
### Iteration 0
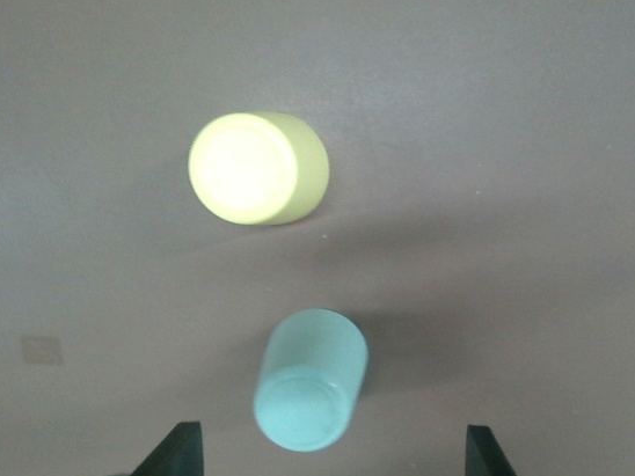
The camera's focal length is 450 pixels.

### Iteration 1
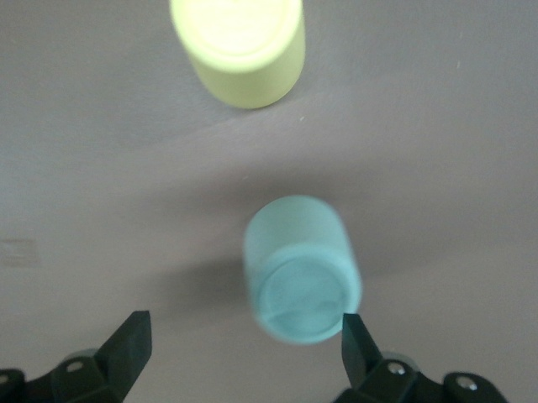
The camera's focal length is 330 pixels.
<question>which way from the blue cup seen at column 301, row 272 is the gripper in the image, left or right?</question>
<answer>left</answer>
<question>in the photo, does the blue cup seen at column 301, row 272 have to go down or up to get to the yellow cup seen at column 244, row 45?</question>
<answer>up</answer>
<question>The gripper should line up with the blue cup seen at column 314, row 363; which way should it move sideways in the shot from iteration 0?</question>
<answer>left</answer>
